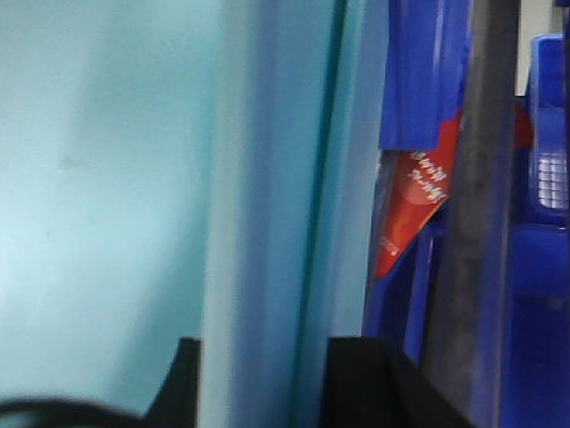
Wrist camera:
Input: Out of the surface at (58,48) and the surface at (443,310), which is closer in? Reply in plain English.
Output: Looking at the surface at (58,48) and the surface at (443,310), what sits nearer the lens is the surface at (58,48).
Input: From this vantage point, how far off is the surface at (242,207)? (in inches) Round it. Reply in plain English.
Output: In camera coordinates, the surface at (242,207) has a depth of 3 in.
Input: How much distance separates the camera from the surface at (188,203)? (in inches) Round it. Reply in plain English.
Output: From where the picture was taken, the surface at (188,203) is about 8 in away.
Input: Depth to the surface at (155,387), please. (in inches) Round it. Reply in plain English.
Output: The range from the camera to the surface at (155,387) is 8 in.
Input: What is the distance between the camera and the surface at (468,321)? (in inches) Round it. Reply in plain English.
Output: In this image, the depth of the surface at (468,321) is roughly 14 in.
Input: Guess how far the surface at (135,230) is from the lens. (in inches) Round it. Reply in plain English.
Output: The surface at (135,230) appears at a camera distance of 8 in.
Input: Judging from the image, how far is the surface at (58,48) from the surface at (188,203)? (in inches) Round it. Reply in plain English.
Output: The surface at (188,203) lies at a distance from the surface at (58,48) of about 3 in.
